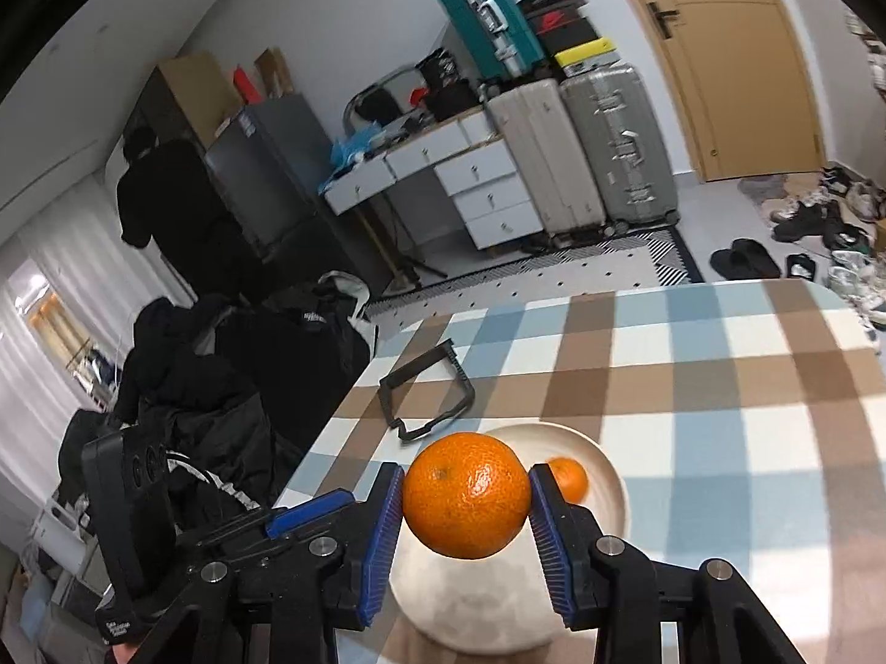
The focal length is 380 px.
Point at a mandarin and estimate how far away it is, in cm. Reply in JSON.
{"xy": [465, 489], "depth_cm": 11.5}
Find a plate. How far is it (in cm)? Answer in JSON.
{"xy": [489, 605], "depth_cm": 26.5}
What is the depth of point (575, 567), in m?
0.08
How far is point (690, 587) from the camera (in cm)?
6.9
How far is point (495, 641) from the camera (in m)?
0.23
